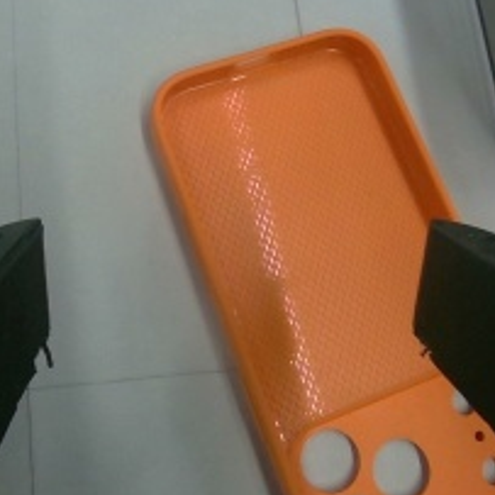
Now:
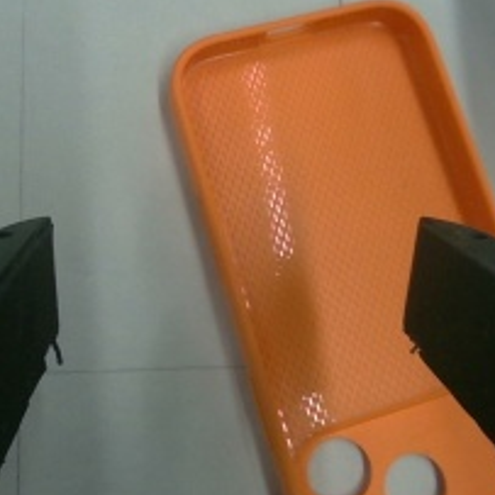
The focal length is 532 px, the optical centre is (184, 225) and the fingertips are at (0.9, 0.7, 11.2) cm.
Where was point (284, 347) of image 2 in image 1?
[270, 348]
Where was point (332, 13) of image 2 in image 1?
[294, 43]
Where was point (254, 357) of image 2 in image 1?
[244, 358]
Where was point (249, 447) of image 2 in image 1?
[245, 445]
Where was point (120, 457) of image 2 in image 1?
[119, 462]
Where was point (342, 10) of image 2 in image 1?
[302, 41]
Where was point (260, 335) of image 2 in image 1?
[248, 338]
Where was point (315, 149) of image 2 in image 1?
[288, 167]
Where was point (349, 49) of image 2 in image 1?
[311, 75]
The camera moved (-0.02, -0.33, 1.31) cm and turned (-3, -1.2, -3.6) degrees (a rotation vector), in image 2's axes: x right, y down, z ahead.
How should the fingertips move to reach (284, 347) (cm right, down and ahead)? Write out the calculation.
Match in image 1: (270, 348)
Lens distortion: small
Corrected for the turn = (270, 348) rotated by (3, 1.2, 3.6) degrees = (273, 325)
Disparity in y = 325 - 347 = -22 px
Pixels from centre = 325 - 225 = 100 px
Depth = (focal length * move down - pixels from centre * move ahead) / disparity = (532 * (-0.33) - 100 * 1.31) / (-22) = (-175.56 - 131) / (-22) = -306.56 / (-22) = 13.9 cm
Right of the camera = (x - centre x) * depth / focal length = (284 - 184) * 13.9 / 532 = 2.6 cm
Down from the camera = (y - centre y) * depth / focal length = (347 - 225) * 13.9 / 532 = 3.2 cm
Offset = (right, down, depth) - fingertips = (2.6, 3.2, 13.9) - (0.9, 0.7, 11.2) = (1.7, 2.5, 2.7) cm
Between the fingers? no
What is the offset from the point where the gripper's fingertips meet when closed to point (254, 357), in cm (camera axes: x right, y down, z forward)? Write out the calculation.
Match in image 1: (244, 358)
Lens distortion: small
Corrected for the turn = (244, 358) rotated by (3, 1.2, 3.6) degrees = (247, 333)
Disparity in y = 333 - 357 = -24 px
Pixels from centre = 333 - 225 = 108 px
Depth = (focal length * move down - pixels from centre * move ahead) / disparity = (532 * (-0.33) - 108 * 1.31) / (-24) = (-175.56 - 141.48) / (-24) = -317.04 / (-24) = 13.2 cm
Right of the camera = (x - centre x) * depth / focal length = (254 - 184) * 13.2 / 532 = 1.7 cm
Down from the camera = (y - centre y) * depth / focal length = (357 - 225) * 13.2 / 532 = 3.3 cm
Offset = (right, down, depth) - fingertips = (1.7, 3.3, 13.2) - (0.9, 0.7, 11.2) = (0.8, 2.6, 2.0) cm
Between the fingers? no
